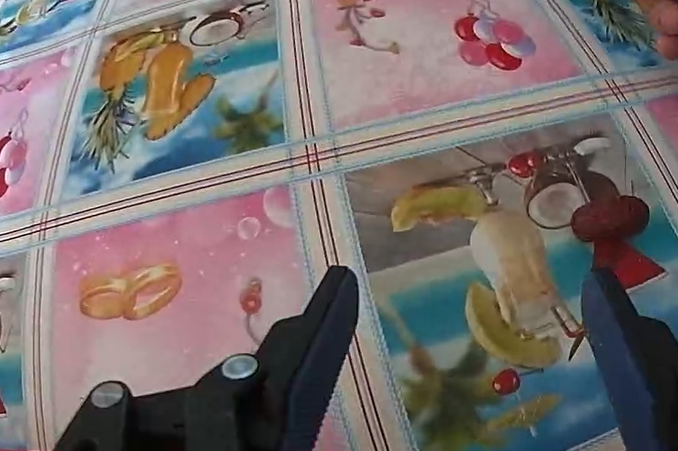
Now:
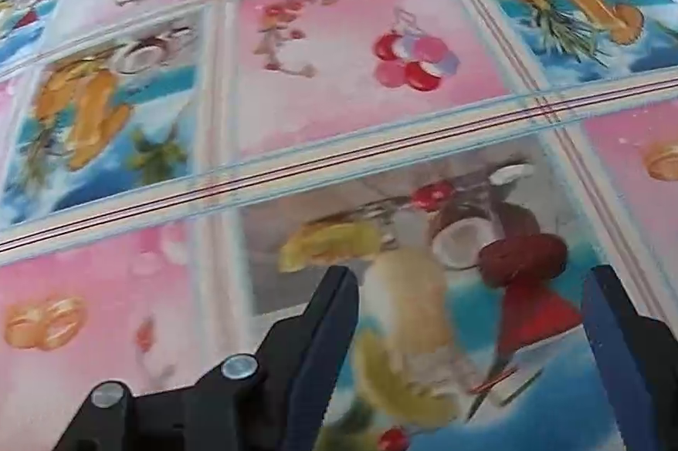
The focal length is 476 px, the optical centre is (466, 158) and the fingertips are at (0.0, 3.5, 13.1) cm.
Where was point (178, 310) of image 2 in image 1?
[286, 272]
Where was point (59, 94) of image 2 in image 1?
[125, 65]
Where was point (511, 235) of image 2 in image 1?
[596, 199]
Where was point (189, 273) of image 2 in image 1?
[294, 236]
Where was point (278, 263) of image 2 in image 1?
[389, 224]
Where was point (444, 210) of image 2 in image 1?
[537, 176]
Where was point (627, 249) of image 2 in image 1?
out of view
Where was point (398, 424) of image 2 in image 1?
[508, 367]
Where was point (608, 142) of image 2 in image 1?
[668, 121]
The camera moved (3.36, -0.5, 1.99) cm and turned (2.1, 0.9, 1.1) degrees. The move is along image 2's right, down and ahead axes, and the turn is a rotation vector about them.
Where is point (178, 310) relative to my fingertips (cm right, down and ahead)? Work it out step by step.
Same point in image 1: (286, 272)
Lens distortion: too large to triangulate
Depth by eye ≈ 13.8 cm
Right of the camera ≈ -10.1 cm
Down from the camera ≈ 5.3 cm
Offset = (right, down, depth) − fingertips = (-10.1, 5.3, 13.8) − (0.0, 3.5, 13.1) = (-10.1, 1.8, 0.7) cm
Between the fingers? no
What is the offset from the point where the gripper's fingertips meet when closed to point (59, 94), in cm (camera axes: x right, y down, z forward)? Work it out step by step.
Same point in image 1: (125, 65)
Lens distortion: too large to triangulate
Depth by eye ≈ 19.4 cm
Right of the camera ≈ -23.1 cm
Down from the camera ≈ -3.6 cm
Offset = (right, down, depth) − fingertips = (-23.1, -3.6, 19.4) − (0.0, 3.5, 13.1) = (-23.1, -7.1, 6.3) cm
Between the fingers? no
